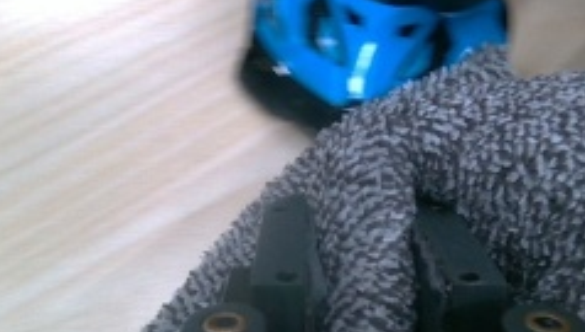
Given the grey cloth at <569, 195> and the blue toy car at <362, 28>, return the one closer to the camera.
the grey cloth
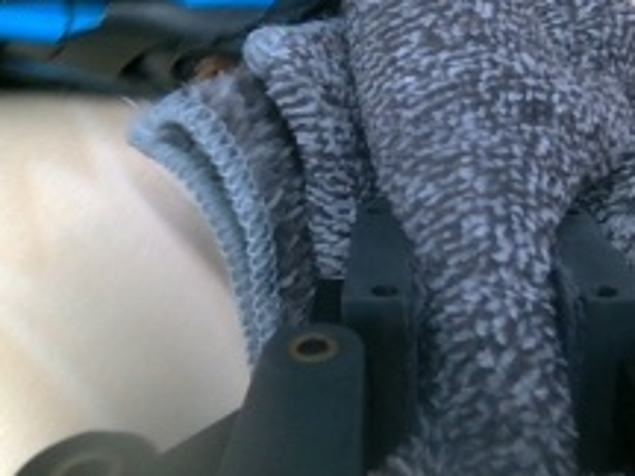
Given the cloth at <495, 151> and the spot at <354, 389>, return the one closer to the camera.
the spot at <354, 389>
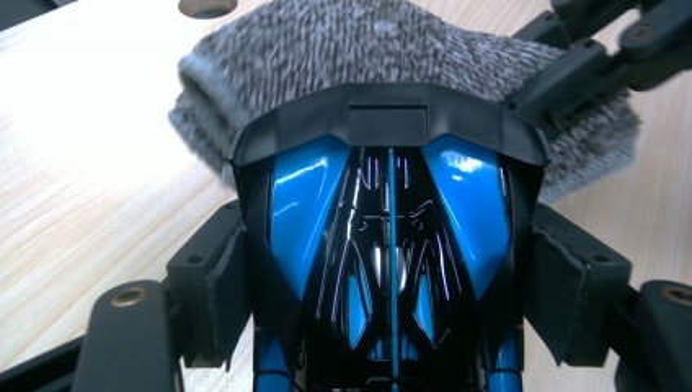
Given the spot at <394, 363> and the cloth at <368, 49>, return the one closer to the camera.
the spot at <394, 363>
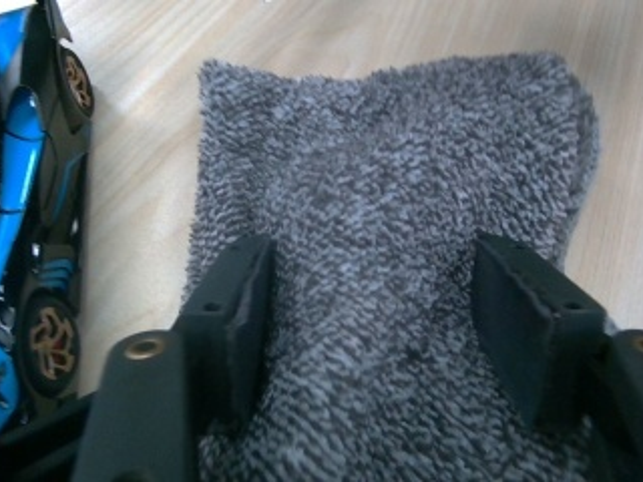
Given the grey terry cloth at <388, 171> and the spot at <623, 223>, return the one closer to the camera.
the grey terry cloth at <388, 171>
